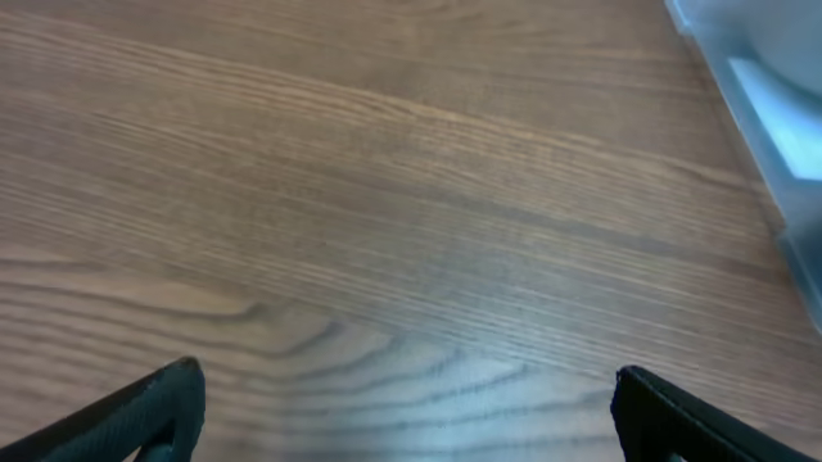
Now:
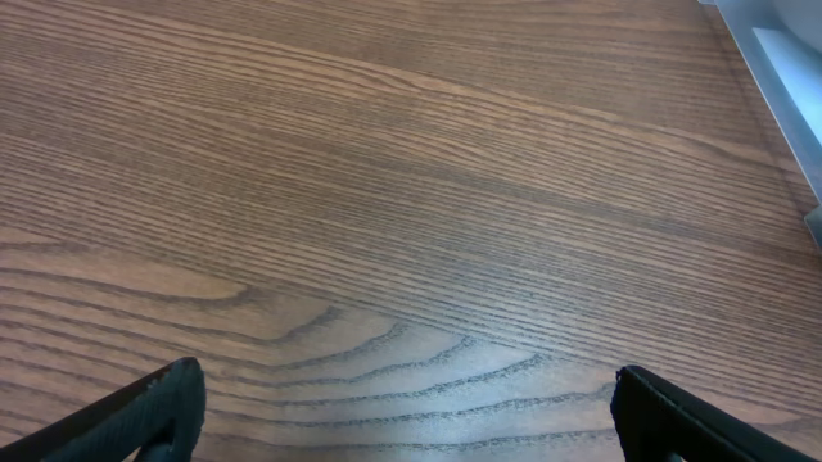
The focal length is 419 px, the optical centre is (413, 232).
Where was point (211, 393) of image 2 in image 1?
[223, 402]
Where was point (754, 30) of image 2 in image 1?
[730, 60]
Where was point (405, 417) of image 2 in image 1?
[402, 426]
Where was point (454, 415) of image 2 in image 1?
[447, 424]
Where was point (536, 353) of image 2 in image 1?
[524, 366]
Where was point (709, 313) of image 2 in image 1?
[685, 328]
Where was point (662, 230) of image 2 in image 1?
[642, 250]
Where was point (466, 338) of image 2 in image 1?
[460, 351]
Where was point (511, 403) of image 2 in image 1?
[501, 413]
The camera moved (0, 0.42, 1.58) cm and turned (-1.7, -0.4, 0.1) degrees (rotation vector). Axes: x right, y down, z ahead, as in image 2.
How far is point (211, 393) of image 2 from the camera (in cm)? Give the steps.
In image 1: (223, 402)
Lens distortion: small
Without the rotation = (223, 402) rotated by (1.7, 0.4, -0.1) degrees = (229, 388)
Disparity in x = 229 − 211 = 18 px
Pixels from centre = 229 − 413 = -184 px
Depth = (focal length × move right − pixels from centre × move ahead) / disparity = (419 × 0 − (-184) × 1.58) / 18 = (0 − (-290.72)) / 18 = 290.72 / 18 = 16.2 cm
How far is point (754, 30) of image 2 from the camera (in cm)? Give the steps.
In image 1: (730, 60)
Lens distortion: small
Without the rotation = (730, 60) rotated by (1.7, 0.4, -0.1) degrees = (738, 44)
Disparity in x = 738 − 754 = -16 px
Pixels from centre = 738 − 413 = 325 px
Depth = (focal length × move right − pixels from centre × move ahead) / disparity = (419 × 0 − 325 × 1.58) / (-16) = (0 − 513.5) / (-16) = -513.5 / (-16) = 32.1 cm
